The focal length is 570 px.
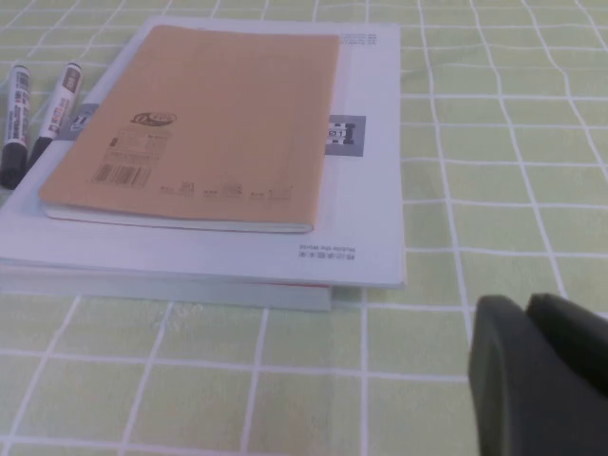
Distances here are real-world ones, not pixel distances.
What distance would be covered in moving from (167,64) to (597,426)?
0.39 meters

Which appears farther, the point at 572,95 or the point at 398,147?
the point at 572,95

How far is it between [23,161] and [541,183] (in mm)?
320

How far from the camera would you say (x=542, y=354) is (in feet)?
0.30

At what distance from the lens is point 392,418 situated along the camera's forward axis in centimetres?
23.7

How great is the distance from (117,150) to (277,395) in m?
0.17

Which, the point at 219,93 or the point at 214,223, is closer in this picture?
the point at 214,223

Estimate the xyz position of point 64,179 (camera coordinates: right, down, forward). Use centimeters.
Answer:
(-12.4, -3.0, 31.0)

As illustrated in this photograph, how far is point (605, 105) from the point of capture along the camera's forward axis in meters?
0.40

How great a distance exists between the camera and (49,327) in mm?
276

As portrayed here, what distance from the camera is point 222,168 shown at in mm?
319

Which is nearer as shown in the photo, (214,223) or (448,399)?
(448,399)

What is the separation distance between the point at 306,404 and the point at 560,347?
16.3 cm

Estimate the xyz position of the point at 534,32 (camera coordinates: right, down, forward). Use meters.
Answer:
(0.201, -0.171, 0.490)

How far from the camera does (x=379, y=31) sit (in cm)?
45.3

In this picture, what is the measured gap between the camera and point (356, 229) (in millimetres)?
290

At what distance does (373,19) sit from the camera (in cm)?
51.9

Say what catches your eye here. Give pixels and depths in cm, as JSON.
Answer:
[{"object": "notebook", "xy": [210, 123], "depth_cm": 35.1}]
